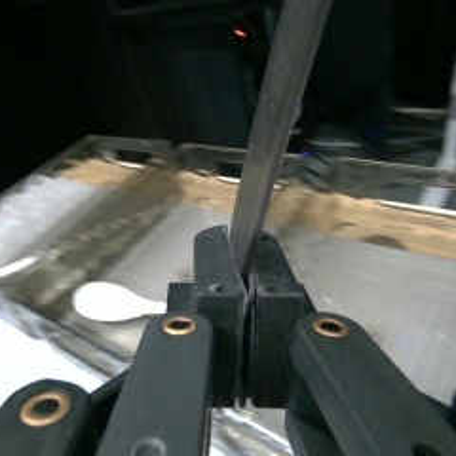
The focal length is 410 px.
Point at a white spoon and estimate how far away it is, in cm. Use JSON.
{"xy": [105, 301], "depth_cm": 39.3}
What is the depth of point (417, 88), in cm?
171.2
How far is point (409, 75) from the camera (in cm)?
169.3
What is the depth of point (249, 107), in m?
1.389
